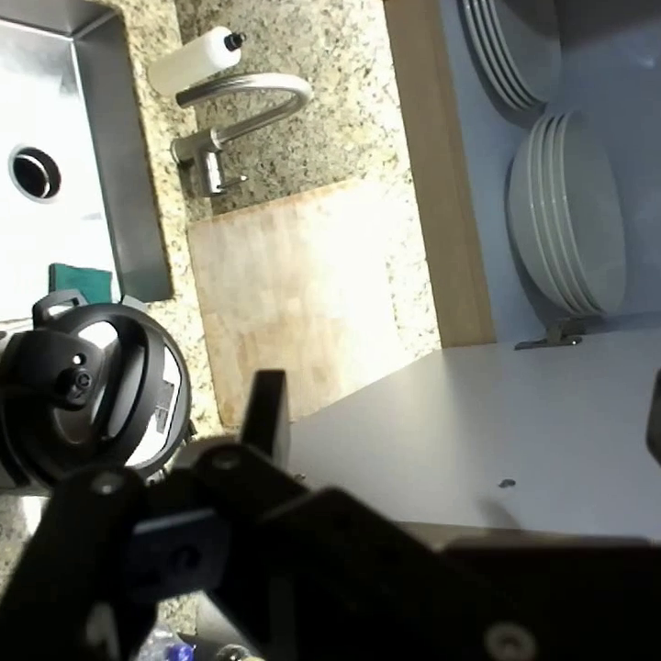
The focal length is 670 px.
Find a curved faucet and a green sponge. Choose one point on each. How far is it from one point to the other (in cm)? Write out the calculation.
Curved faucet: at (195, 148), depth ≈ 119.3 cm
Green sponge: at (97, 278), depth ≈ 121.5 cm
Difference in the image plane ≈ 29.2 cm
Depth difference = 121.5 − 119.3 = 2.2 cm
Straight-line distance = √(difference in the image plane² + depth difference²) = √(29.2² + 2.2²) = 29.3 cm
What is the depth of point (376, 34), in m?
1.028
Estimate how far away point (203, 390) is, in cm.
120.5
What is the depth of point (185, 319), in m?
1.188
